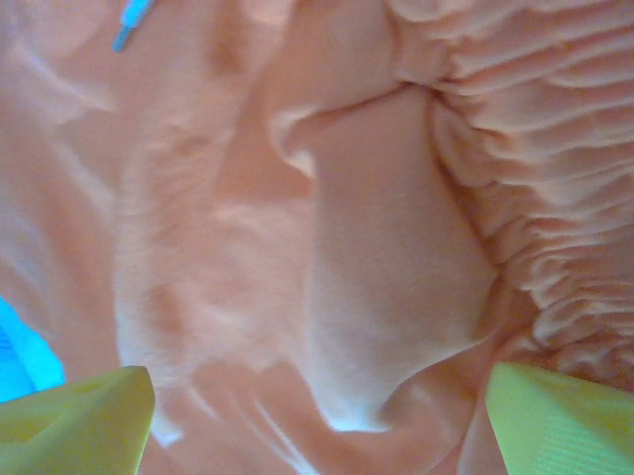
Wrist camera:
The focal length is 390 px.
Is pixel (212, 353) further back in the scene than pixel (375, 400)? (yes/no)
Yes.
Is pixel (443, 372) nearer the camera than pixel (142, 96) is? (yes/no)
Yes.
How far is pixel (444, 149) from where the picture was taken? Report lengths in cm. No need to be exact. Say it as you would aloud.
Eight centimetres.
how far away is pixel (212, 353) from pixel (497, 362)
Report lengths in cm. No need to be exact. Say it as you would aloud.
Twelve centimetres.
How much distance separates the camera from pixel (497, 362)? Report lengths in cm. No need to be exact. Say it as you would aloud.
Nine centimetres.
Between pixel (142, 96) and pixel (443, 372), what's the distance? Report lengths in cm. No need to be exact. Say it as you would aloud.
Fifteen centimetres.
